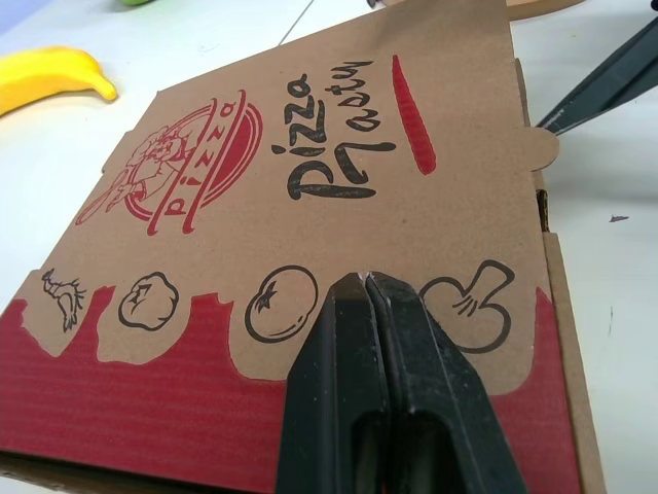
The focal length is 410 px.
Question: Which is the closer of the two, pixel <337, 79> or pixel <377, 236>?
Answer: Pixel <377, 236>

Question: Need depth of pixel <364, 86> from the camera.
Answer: 6.3 inches

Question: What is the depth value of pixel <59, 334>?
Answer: 5.5 inches

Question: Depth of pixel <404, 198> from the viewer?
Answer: 4.8 inches

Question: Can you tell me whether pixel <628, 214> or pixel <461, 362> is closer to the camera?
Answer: Pixel <461, 362>

